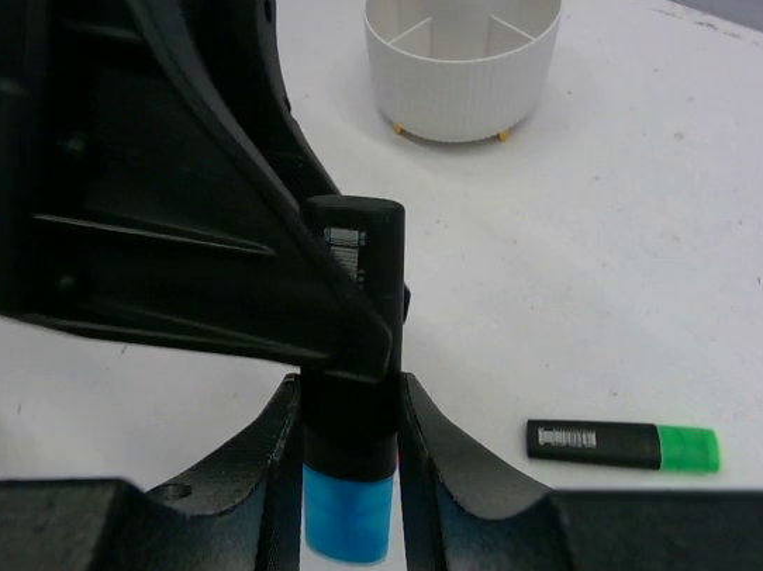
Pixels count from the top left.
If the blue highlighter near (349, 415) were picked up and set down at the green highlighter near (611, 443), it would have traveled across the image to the right.
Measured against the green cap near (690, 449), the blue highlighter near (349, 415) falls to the left in the image.
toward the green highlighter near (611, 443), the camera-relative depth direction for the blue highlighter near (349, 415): farther
